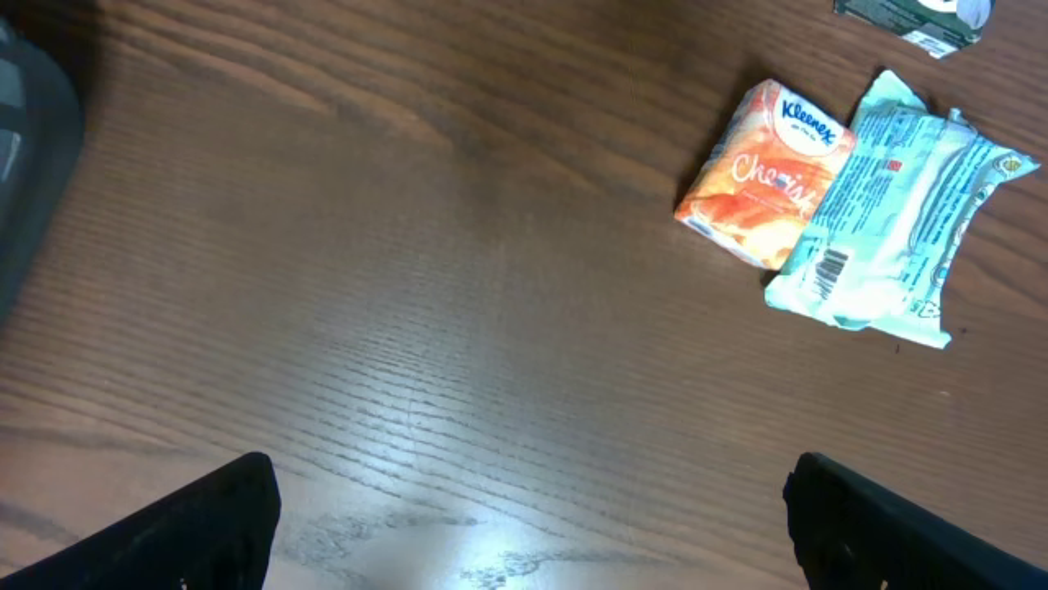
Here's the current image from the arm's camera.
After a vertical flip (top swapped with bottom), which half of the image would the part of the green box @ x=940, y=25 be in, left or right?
right
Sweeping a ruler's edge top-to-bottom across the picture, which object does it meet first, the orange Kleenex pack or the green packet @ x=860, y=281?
the orange Kleenex pack
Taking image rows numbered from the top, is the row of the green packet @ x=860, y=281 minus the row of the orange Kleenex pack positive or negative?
positive
